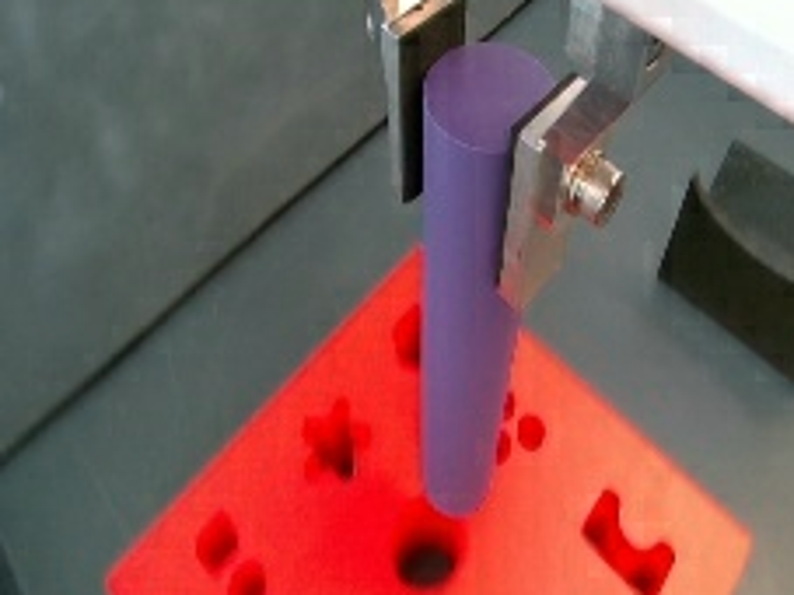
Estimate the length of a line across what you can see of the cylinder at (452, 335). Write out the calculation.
Actual size ≈ 15.4 cm
Edge pixels: (430, 496), (494, 42)
Size in the image = √((494 − 430)² + (496 − 42)²) = 458 px
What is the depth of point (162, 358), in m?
0.387
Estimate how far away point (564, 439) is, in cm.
29.8
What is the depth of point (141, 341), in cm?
39.4
